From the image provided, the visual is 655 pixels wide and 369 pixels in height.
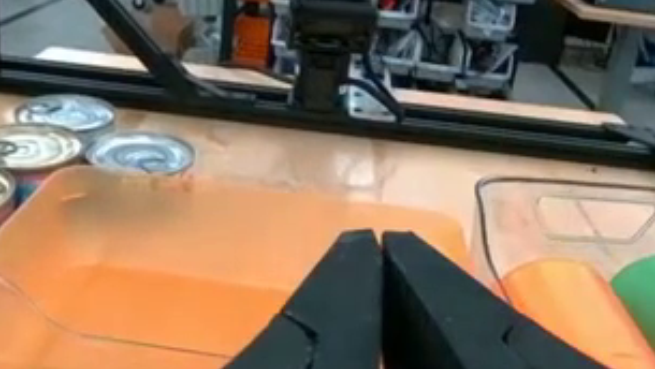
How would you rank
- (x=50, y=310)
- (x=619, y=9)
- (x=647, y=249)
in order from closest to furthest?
1. (x=50, y=310)
2. (x=647, y=249)
3. (x=619, y=9)

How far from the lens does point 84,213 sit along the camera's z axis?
0.443 m

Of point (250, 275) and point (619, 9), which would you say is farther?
point (619, 9)

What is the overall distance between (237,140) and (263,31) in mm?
1728

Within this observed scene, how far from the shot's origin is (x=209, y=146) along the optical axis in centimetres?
66.5

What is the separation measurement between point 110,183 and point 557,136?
1.566ft

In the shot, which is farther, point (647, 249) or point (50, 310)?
point (647, 249)

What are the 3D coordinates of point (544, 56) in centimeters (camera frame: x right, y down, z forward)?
(107.8, -64.1, 347.8)

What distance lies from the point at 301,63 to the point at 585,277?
0.413 metres

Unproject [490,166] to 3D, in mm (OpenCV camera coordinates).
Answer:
(161, -19, 696)

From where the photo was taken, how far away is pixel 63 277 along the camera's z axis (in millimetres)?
429

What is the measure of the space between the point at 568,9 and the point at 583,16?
91 millimetres

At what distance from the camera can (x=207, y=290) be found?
0.444 meters

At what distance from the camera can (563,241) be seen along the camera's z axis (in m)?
0.576

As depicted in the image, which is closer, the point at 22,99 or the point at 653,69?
the point at 22,99

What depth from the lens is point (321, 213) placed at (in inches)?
17.79

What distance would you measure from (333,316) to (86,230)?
403 millimetres

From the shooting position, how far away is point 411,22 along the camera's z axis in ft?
7.555

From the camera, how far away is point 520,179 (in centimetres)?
66.6

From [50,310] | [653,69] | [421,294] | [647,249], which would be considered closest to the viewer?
[421,294]

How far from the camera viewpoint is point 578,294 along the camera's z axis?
1.164ft

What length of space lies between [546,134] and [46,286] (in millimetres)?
526

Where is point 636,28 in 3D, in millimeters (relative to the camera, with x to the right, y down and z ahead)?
(1005, -509, 2269)
